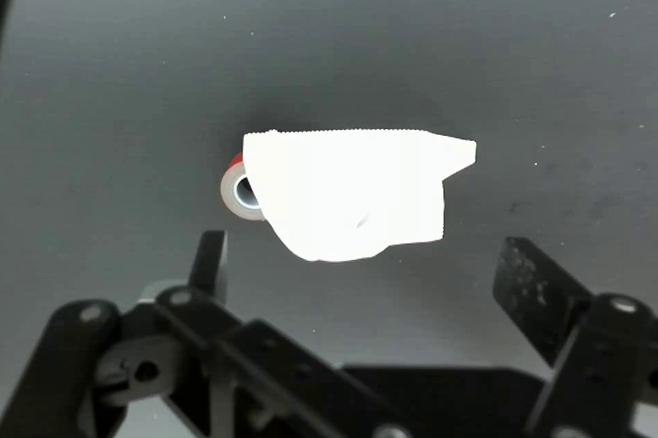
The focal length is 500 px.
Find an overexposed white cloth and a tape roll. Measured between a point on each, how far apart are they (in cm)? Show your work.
Overexposed white cloth: pixel (347, 188), depth ≈ 40.7 cm
Tape roll: pixel (237, 196), depth ≈ 40.0 cm
Gap across the image ≈ 8.9 cm
Depth gap = 40.7 − 40.0 = 0.7 cm
Straight-line distance = √(gap across the image² + depth gap²) = √(8.9² + 0.7²) = 8.9 cm
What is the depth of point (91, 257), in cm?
46.9
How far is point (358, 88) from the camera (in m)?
0.372
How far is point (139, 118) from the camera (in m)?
0.402
